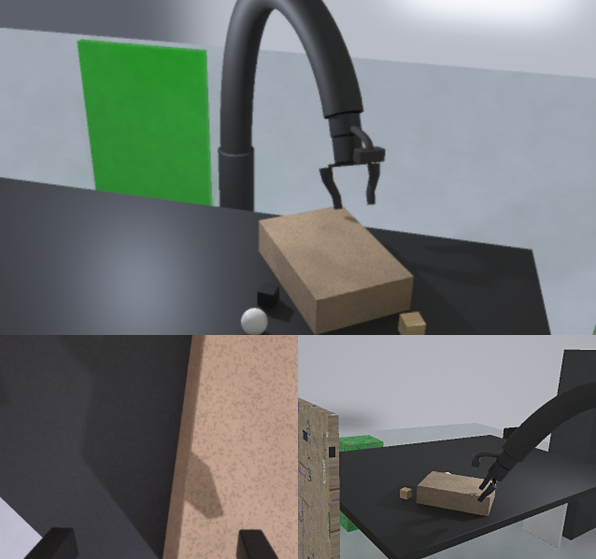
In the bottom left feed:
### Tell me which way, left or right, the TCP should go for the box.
Right, that's it.

